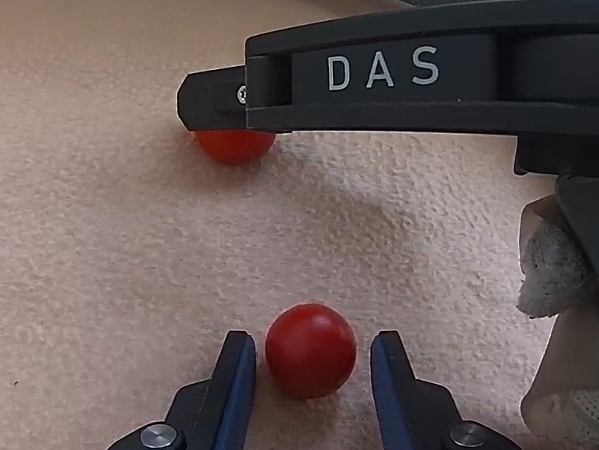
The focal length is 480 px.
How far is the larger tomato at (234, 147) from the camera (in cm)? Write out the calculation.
Actual span ≈ 2.5 cm
Edge pixels: (199, 147), (271, 147)
Apparent span = 271 - 199 = 72 px
Distance = focal length * actual span / apparent span = 480 * 2.5 / 72 = 16.7 cm
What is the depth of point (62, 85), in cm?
15.7
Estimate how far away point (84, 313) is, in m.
0.113
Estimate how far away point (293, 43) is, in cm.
7.8
